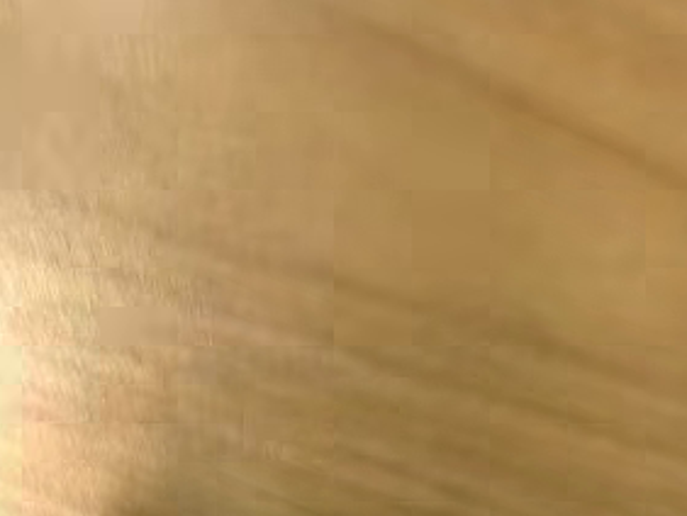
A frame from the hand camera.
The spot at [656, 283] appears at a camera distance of 12.3 centimeters.
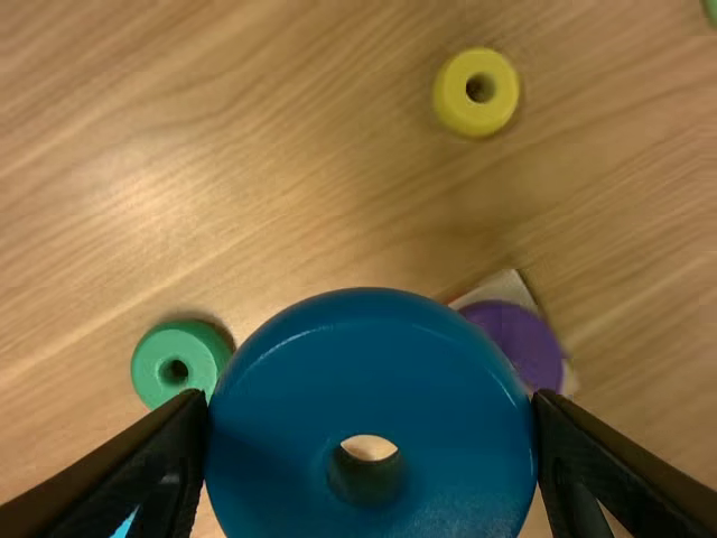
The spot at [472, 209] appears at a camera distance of 26.9 centimeters.
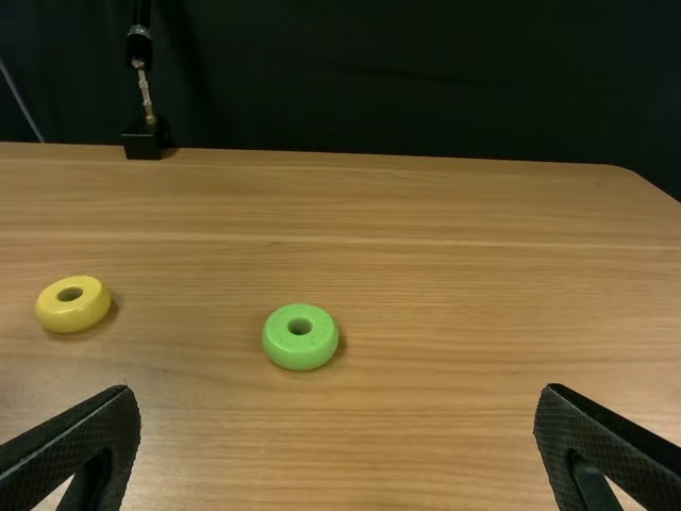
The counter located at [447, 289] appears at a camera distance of 36.0 centimeters.
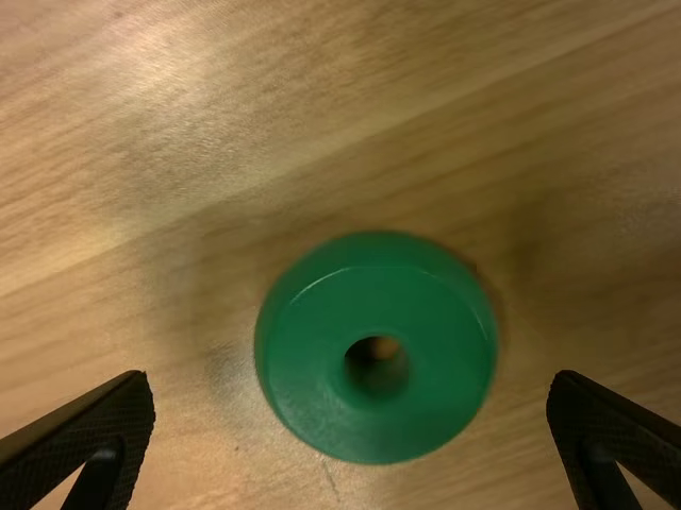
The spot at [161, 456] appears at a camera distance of 12.3 centimeters.
